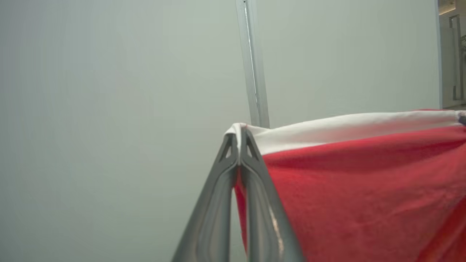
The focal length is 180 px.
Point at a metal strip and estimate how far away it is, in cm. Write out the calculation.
Position in the image: (246, 8)
Edges: (243, 64), (262, 62)
Apparent size = sqrt((262 - 243)^2 + (64 - 62)^2) = 19 px
True size: about 6.9 cm
Depth = focal length * true size / apparent size = 180 * 6.9 / 19 = 65.4 cm
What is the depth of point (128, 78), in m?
0.512
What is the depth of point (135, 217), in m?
0.559
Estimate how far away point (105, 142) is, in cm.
51.7
